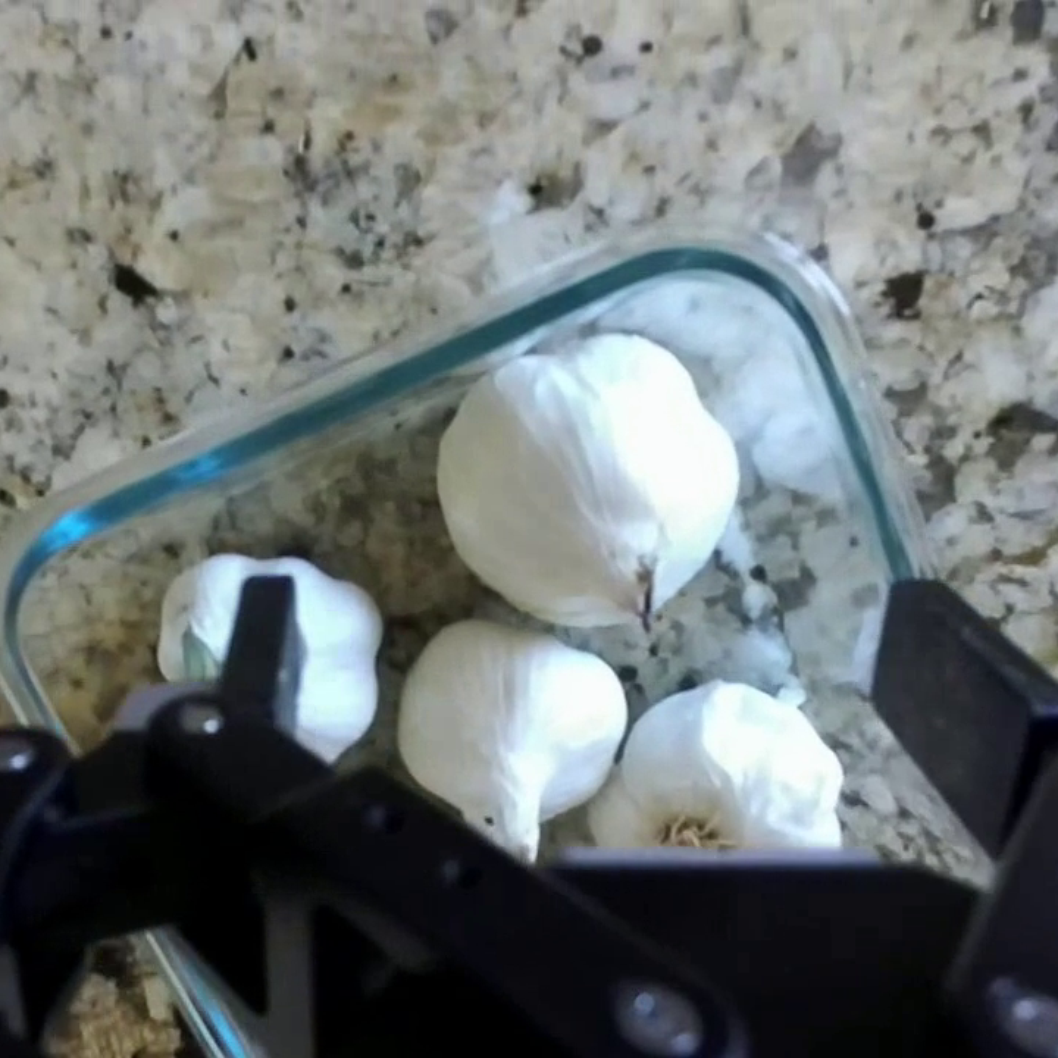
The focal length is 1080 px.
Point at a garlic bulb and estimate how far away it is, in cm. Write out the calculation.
Location: (584, 450)
Opposite edges: (483, 580), (689, 375)
Size in the image = √((689 - 483)² + (580 - 375)²) = 291 px
Physical size ≈ 5.8 cm
Depth = focal length × physical size / size in the image = 1080 × 5.8 / 291 = 21.5 cm
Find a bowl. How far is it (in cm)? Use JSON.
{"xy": [303, 479], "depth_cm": 25.0}
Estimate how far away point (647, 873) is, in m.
0.095
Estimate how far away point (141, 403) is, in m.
0.247
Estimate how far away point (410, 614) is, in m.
0.258
